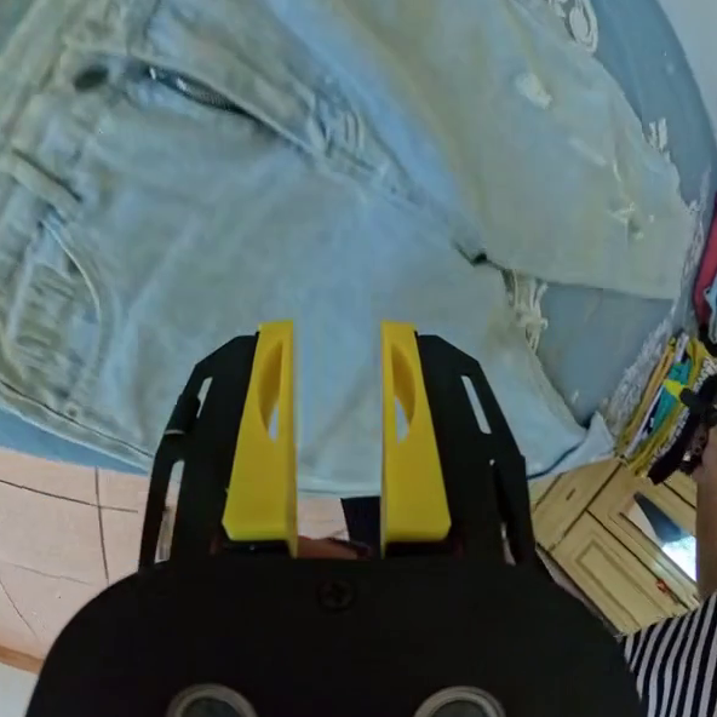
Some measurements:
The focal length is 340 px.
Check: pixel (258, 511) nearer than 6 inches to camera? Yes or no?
yes
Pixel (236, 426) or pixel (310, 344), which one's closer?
It's pixel (236, 426).
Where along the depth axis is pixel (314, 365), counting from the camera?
9.0 inches or so.
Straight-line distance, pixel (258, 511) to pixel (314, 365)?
It's about 6.5 inches.
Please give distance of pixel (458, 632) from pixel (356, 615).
I get 0.7 inches.
